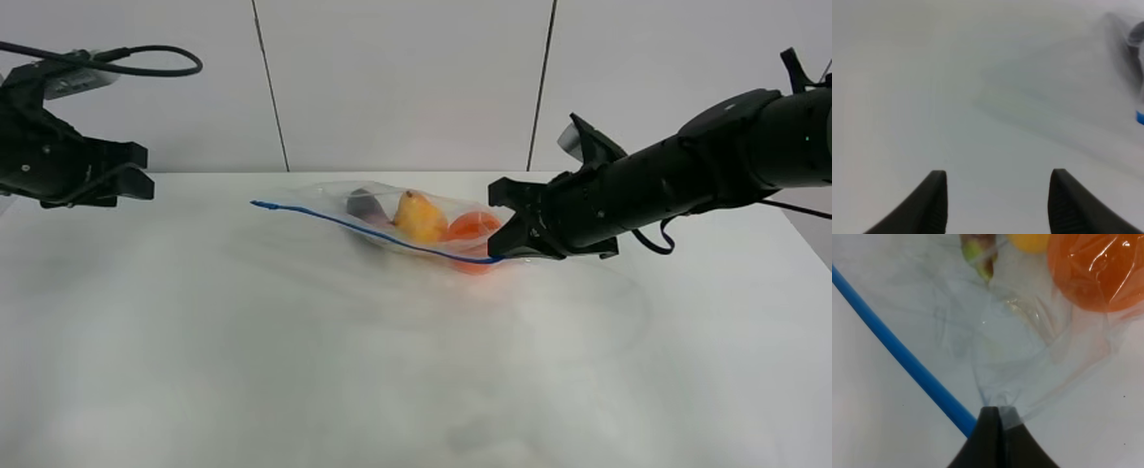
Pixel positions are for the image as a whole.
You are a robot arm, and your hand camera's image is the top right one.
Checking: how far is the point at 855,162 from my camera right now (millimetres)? I'd say 209 millimetres.
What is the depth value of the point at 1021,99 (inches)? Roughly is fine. 10 inches or so.
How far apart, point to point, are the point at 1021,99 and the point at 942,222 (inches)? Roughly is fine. The distance is about 6 inches.
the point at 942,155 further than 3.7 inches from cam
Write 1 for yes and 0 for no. 1
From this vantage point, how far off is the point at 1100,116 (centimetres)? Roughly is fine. Its depth is about 26 centimetres.
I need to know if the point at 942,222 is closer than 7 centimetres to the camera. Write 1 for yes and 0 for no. 0
